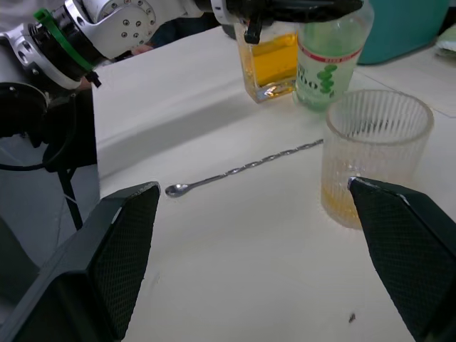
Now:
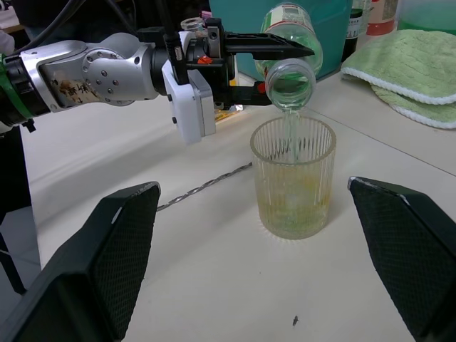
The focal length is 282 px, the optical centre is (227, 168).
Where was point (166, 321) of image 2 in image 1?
[212, 291]
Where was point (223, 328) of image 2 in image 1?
[270, 310]
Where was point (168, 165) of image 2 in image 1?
[227, 135]
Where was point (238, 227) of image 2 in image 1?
[296, 208]
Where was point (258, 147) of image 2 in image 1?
[335, 122]
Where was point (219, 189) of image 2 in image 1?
[279, 166]
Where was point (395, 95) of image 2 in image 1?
out of view
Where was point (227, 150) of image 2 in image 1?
[291, 126]
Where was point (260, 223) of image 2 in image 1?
[320, 207]
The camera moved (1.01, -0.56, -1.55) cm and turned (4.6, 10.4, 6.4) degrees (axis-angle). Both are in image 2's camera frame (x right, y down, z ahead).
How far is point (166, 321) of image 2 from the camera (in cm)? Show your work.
In image 1: (212, 291)
Lens distortion: small
With the camera's turn undone = (212, 291) rotated by (-4.6, -10.4, -6.4) degrees = (174, 326)
Parallax in x = 174 − 166 = 8 px, too small to triangulate
Estimated depth ≈ 21.9 cm
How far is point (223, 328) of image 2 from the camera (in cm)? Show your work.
In image 1: (270, 310)
Lens distortion: small
With the camera's turn undone = (270, 310) rotated by (-4.6, -10.4, -6.4) degrees = (237, 334)
Parallax in x = 237 − 223 = 14 px
Pixels from centre = 237 − 227 = 10 px
Depth = (focal length × move right − pixels from centre × move ahead) / parallax = (282 × 1.01 − 10 × (-1.55)) / 14 = (284.82 − (-15.5)) / 14 = 300.32 / 14 = 21.5 cm
